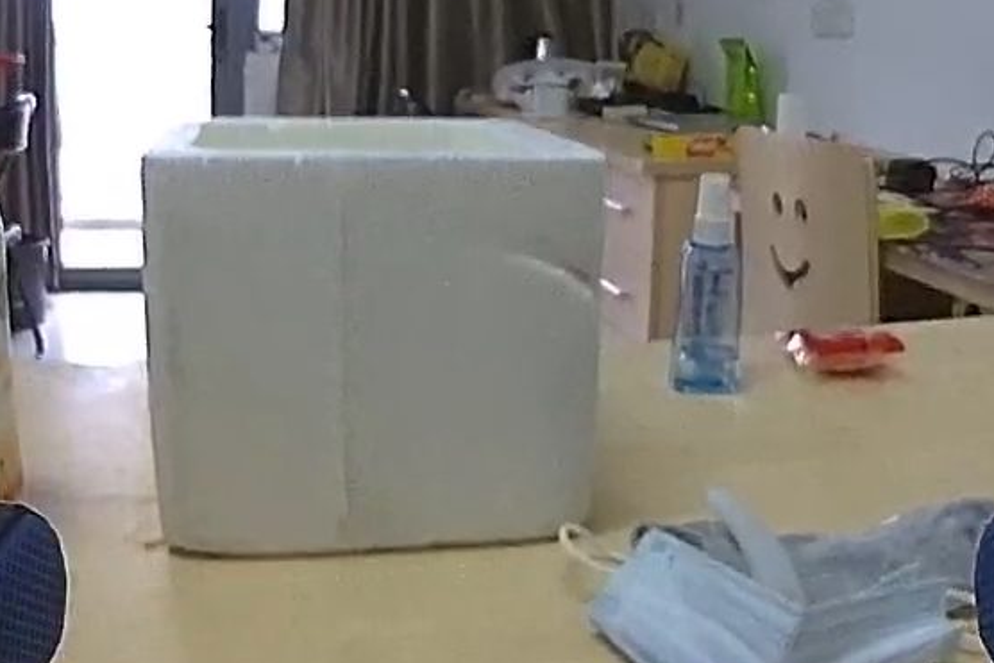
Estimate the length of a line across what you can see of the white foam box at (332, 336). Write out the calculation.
True size ≈ 17.3 cm
Edge pixels: (149, 336), (598, 336)
Size in pixels = 598 - 149 = 449 px
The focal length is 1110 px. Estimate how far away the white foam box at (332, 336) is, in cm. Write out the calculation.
Depth = focal length * true size / size in pixels = 1110 * 17.3 / 449 = 42.8 cm
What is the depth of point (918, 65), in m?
2.040
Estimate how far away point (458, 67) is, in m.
3.889
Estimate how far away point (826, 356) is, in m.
0.668
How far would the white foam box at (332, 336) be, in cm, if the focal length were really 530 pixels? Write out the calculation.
Depth = focal length * true size / size in pixels = 530 * 17.3 / 449 = 20.4 cm
